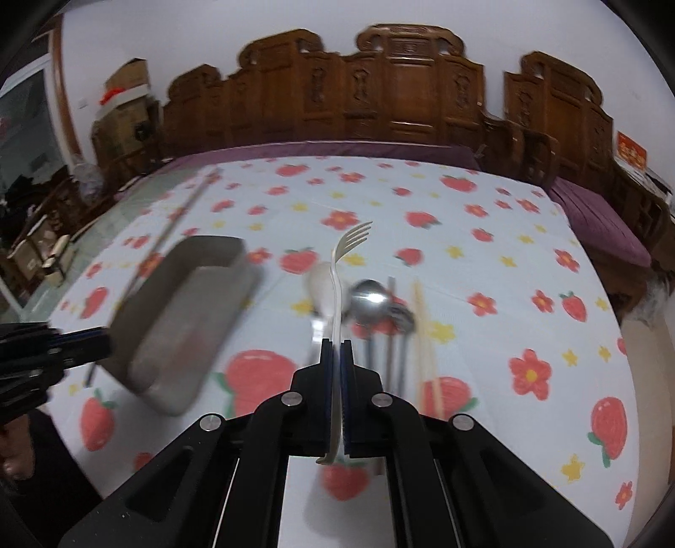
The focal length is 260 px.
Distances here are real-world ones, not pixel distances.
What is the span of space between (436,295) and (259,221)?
0.305 metres

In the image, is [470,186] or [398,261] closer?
[398,261]

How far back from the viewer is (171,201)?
558 millimetres

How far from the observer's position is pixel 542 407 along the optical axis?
6.47 inches

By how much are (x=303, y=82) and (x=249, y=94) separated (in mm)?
343

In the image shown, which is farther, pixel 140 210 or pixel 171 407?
pixel 140 210

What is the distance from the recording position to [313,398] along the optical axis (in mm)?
81

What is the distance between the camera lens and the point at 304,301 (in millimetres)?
284

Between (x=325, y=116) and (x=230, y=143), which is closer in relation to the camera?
(x=325, y=116)

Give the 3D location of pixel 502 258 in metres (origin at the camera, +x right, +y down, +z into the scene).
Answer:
(0.232, -0.037, 0.308)

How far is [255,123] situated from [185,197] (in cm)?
96.4

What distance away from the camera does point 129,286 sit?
1.101 feet

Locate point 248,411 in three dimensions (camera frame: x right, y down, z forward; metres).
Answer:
(-0.077, 0.111, 0.199)

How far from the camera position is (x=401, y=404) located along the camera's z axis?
0.247 feet

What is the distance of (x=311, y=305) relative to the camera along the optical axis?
0.279 metres

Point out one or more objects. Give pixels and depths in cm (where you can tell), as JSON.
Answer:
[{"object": "white spoon", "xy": [320, 287], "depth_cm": 26.1}, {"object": "metal spoon", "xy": [371, 297], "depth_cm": 25.4}, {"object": "pale fork", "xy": [349, 240]}]

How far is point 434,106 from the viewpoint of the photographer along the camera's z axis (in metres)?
0.924

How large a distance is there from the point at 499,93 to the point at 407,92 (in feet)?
1.534
